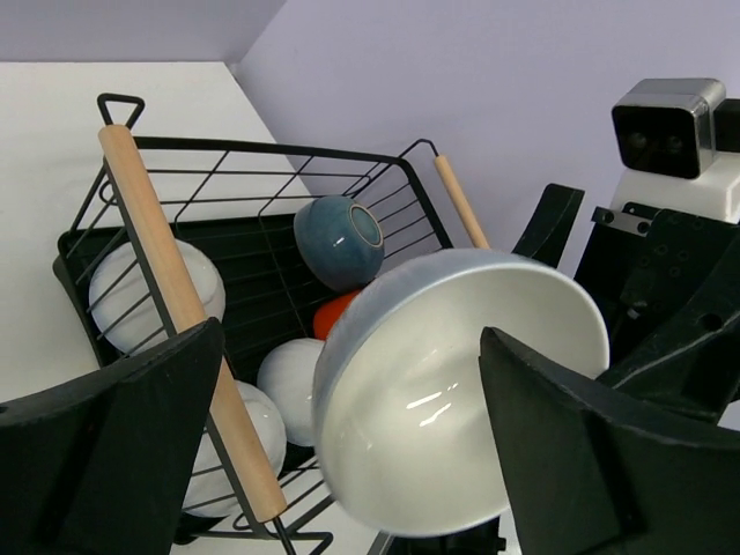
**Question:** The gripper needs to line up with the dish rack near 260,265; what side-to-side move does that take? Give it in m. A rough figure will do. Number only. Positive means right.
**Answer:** -0.13

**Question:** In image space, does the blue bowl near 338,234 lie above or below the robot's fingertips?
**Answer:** Above

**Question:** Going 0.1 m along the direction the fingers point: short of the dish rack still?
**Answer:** Yep

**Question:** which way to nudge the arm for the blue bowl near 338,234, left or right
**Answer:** left

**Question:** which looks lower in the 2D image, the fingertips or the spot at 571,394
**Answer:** The spot at 571,394

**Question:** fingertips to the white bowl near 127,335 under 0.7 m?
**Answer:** Yep

